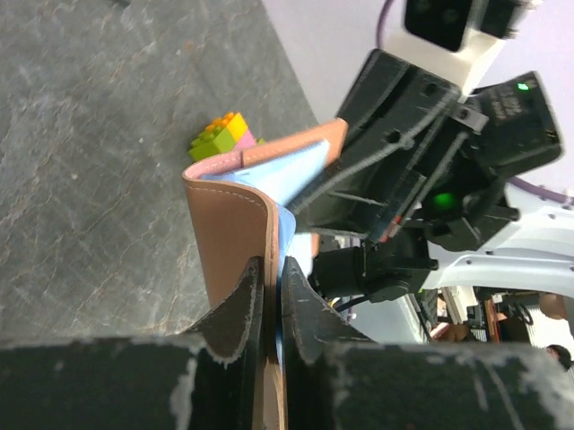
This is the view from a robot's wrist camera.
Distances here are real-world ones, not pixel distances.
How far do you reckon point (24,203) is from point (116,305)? 3.4 in
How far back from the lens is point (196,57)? 15.9 in
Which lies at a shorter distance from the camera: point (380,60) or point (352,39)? Point (380,60)
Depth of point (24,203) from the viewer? 8.7 in
